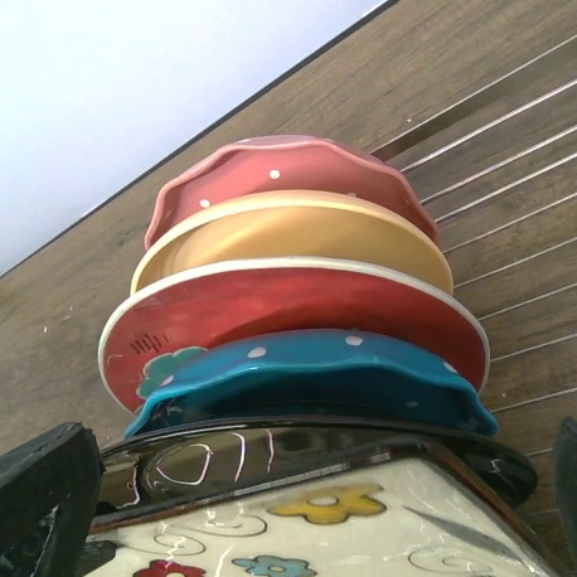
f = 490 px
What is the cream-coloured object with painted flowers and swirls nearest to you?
It is a ceramic dish or plate with a dark rim, decorated with colourful flowers.
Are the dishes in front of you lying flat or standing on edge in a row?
Standing on edge in a row
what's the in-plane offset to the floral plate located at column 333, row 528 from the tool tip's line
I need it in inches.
right: 0.1 in, down: 3.8 in
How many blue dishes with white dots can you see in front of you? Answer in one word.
One
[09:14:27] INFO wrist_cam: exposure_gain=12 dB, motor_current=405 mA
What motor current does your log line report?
405 mA
